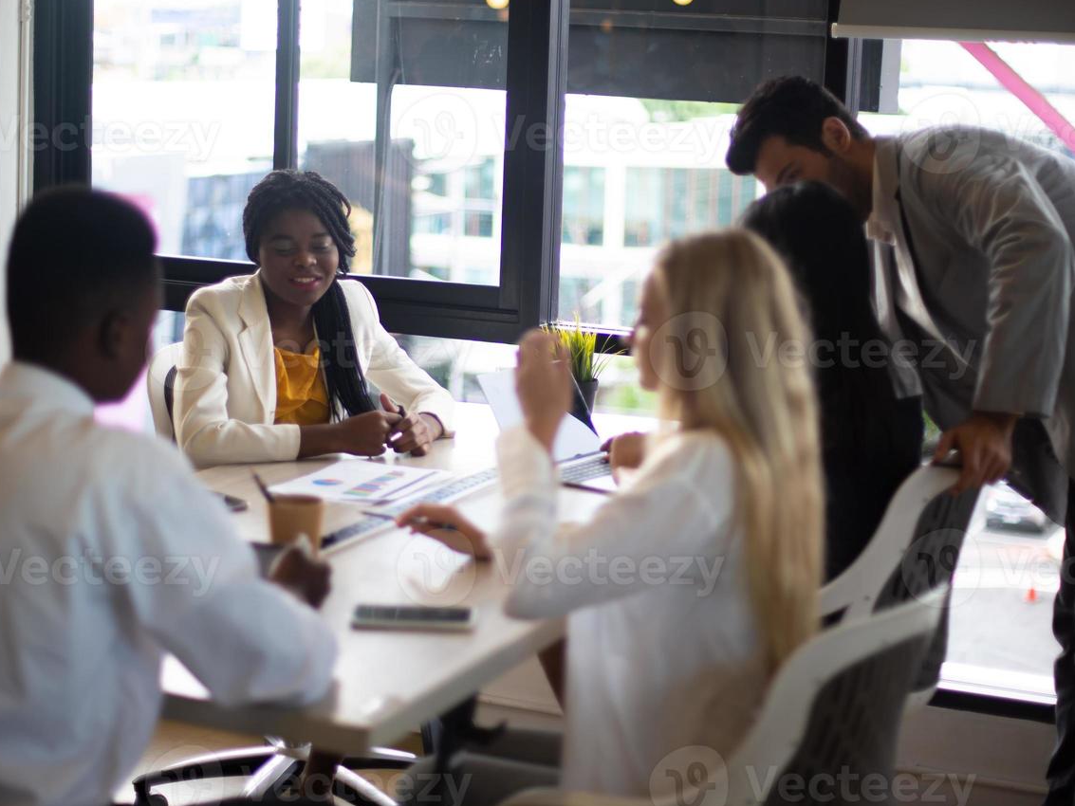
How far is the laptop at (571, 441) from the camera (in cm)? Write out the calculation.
Edge pixels: (483, 373), (615, 489)
True span ≈ 34.7 cm
Span in pixels = √((615 − 483)² + (489 − 373)²) = 176 px
Focal length ≈ 1340 px
Distance = focal length × true span ÷ span in pixels = 1340 × 34.7 ÷ 176 = 264.2 cm
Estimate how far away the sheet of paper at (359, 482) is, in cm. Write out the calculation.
Edge pixels: (271, 489), (447, 473)
True span ≈ 32.2 cm
Span in pixels = √((447 − 271)² + (489 − 473)²) = 177 px
Distance = focal length × true span ÷ span in pixels = 1340 × 32.2 ÷ 177 = 243.8 cm
